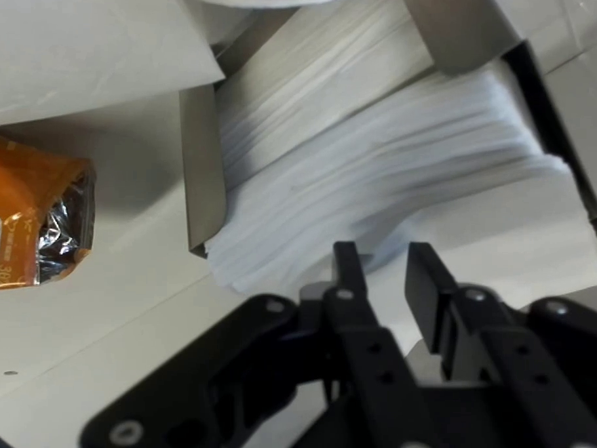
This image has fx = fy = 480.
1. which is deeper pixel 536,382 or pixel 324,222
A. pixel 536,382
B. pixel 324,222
B
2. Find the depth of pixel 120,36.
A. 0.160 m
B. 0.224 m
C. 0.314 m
A
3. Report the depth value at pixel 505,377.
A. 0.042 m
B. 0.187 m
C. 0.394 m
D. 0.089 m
D
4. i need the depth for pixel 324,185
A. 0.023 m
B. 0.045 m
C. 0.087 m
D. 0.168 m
D
